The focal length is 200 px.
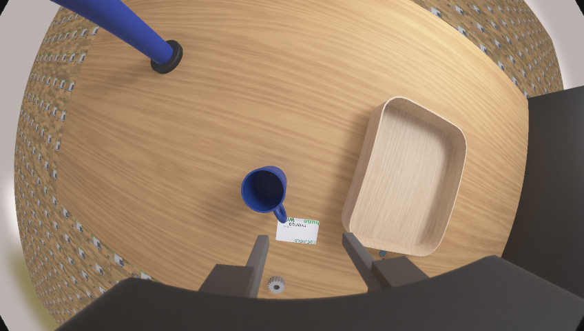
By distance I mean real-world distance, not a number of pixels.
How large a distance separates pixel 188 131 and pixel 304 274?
410mm

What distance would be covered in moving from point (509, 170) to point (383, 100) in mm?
576

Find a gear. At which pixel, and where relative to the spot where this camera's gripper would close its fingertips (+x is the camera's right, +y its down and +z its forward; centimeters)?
(276,287), offset (-4.5, 22.3, 27.0)

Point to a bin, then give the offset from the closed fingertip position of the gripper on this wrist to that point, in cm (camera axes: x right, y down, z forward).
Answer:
(405,179), offset (24.4, -2.0, 27.3)

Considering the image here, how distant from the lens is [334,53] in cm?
40.0

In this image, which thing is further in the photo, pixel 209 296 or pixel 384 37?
pixel 384 37

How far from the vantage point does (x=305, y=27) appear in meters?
0.397

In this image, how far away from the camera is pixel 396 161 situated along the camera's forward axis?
40.6 cm

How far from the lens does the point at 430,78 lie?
0.403 m

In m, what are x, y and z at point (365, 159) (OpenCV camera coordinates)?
(0.138, -0.011, 0.368)

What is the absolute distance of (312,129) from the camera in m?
0.405

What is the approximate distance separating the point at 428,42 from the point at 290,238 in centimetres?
61.9

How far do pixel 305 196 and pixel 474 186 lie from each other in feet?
1.605

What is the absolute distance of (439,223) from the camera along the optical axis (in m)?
0.378

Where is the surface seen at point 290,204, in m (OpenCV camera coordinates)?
(-0.002, 0.079, 0.410)

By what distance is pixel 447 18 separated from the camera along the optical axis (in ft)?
3.304

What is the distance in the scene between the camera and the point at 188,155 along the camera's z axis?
40.5cm

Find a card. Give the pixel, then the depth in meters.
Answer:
[297,230], 0.411 meters

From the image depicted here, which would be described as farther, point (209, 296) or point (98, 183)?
point (98, 183)

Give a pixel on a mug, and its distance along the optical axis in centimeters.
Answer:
(266, 191), 40.4 centimeters

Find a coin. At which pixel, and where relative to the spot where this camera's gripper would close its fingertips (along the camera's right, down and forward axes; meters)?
[382, 253], offset (0.202, 0.153, 0.280)
